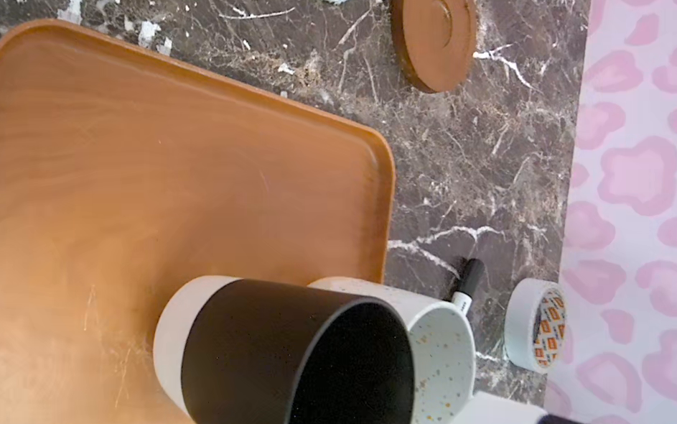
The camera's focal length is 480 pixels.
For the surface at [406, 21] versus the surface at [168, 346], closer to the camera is the surface at [168, 346].
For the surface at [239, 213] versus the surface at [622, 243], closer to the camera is the surface at [239, 213].
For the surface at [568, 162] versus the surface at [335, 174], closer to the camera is the surface at [335, 174].
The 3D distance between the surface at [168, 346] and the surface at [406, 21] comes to 30.7 cm.
